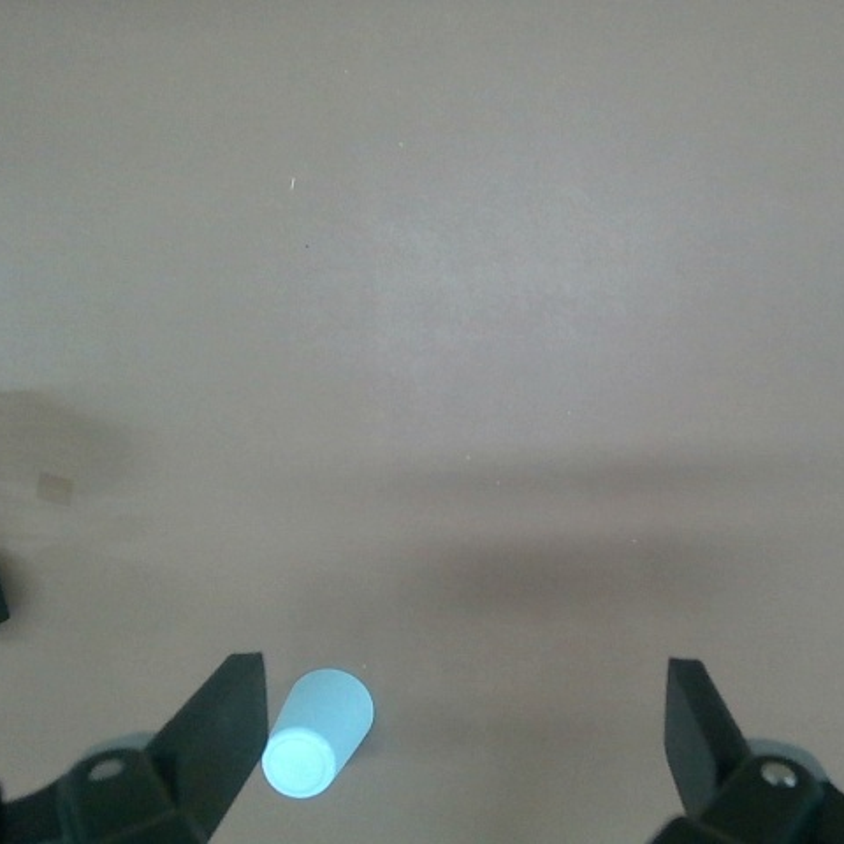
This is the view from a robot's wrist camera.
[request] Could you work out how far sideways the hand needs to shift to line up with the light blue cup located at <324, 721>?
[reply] left by 13.4cm
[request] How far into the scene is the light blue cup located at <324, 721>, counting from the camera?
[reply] about 51.8cm
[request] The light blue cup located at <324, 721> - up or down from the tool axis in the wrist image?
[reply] down
